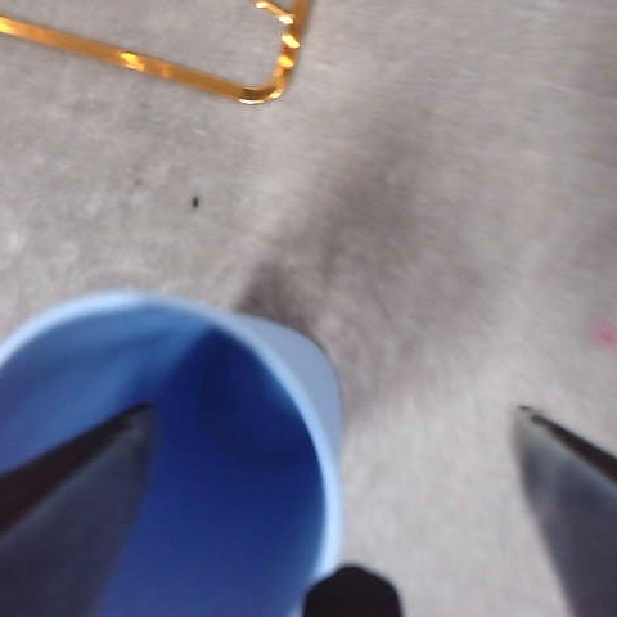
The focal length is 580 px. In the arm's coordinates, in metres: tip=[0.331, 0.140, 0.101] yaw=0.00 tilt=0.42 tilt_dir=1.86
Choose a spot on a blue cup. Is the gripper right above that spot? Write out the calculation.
Blue cup: at (235, 532)
Where the gripper would land: (343, 418)
Gap right in the image ~ -0.038 m
Gap up in the image ~ -0.043 m
Image right, in the arm's axes = (cos(yaw), sin(yaw)) = (cos(0.00), sin(0.00)) = (1.000, 0.000)
Image up, in the arm's axes = (-sin(yaw), cos(yaw)) = (0.000, 1.000)
Move = gap right * image right + gap up * image up = -0.038 * (1.000, 0.000) + (-0.043) * (0.000, 1.000) = (-0.038, -0.043) m
Target = tip + move = (0.331, 0.140) + (-0.038, -0.043) = (0.293, 0.097) m
Length of the move = sqrt((-0.038)**2 + (-0.043)**2) = 0.057 m
Lined up (within 0.02 m)? 0.057 >= 0.02, so no
